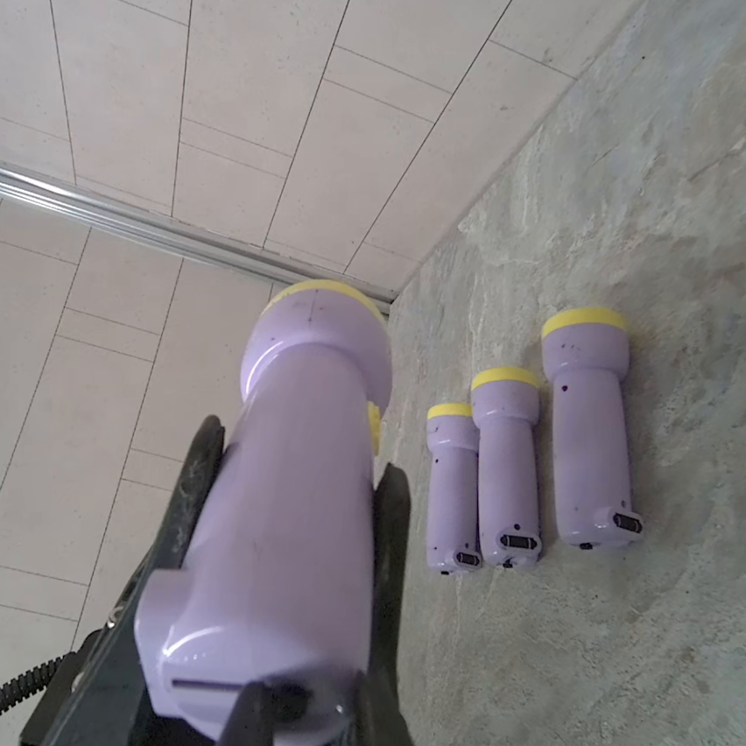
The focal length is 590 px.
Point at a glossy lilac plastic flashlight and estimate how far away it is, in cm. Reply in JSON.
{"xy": [292, 500], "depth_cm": 11.5}
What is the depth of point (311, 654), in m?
0.09
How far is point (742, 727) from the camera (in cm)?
23.6
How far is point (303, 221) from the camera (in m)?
0.74
